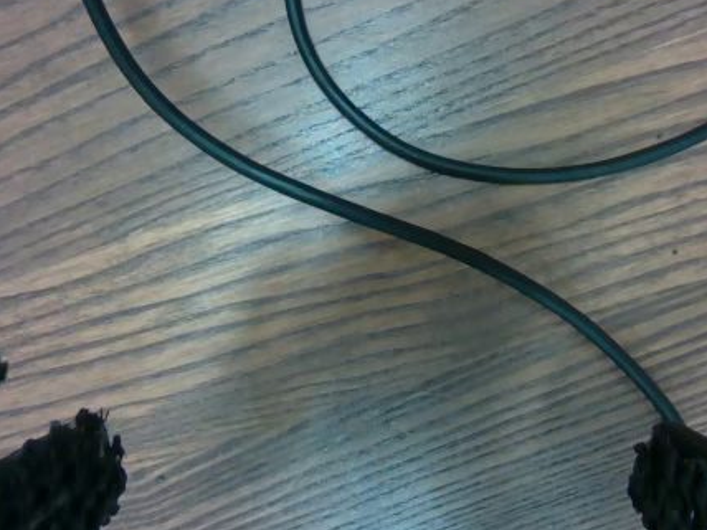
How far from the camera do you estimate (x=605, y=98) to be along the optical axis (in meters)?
0.155

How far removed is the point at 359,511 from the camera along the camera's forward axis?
0.584ft

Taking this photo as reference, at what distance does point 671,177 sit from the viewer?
0.157 metres

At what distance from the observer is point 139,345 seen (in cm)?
17.7

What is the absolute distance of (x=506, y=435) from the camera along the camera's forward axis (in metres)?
0.171

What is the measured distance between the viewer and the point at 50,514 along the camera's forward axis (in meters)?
0.080

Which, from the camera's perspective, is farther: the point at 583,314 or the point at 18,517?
the point at 583,314

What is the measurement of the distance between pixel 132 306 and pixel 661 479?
0.152 metres

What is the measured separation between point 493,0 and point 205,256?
117mm

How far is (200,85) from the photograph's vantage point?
6.48 inches

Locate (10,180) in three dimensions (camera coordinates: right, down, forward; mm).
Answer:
(-107, -27, 173)

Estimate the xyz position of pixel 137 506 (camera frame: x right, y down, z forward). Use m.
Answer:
(-0.071, 0.080, 0.184)

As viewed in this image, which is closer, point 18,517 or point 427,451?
point 18,517

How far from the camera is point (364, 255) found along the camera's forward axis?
0.167 metres

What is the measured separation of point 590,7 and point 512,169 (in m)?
0.053
